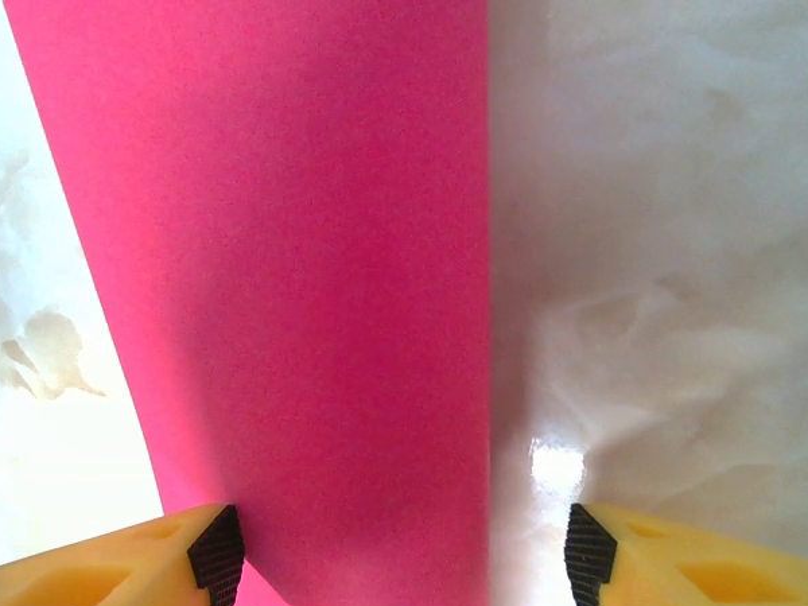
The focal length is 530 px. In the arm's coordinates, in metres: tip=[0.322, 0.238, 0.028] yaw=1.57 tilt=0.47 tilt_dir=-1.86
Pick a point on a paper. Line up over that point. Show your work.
Paper: at (294, 270)
Where the gripper would land: (430, 493)
Error right in the picture ≈ -0.024 m
Error up in the picture ≈ 0.043 m
Picture right, in the arm's axes = (cos(yaw), sin(yaw)) = (cos(1.57), sin(1.57)) = (0.001, 1.000)
Picture up, in the arm's axes = (-sin(yaw), cos(yaw)) = (-1.000, 0.001)
Move = error right × picture right + error up × picture up = -0.024 × (0.001, 1.000) + 0.043 × (-1.000, 0.001) = (-0.043, -0.024) m
Target = tip + move = (0.322, 0.238) + (-0.043, -0.024) = (0.279, 0.214) m
Distance to move = √((-0.043)² + (-0.024)²) = 0.049 m
Lined up before moving (within 0.02 m)? 0.049 ≥ 0.02, so no
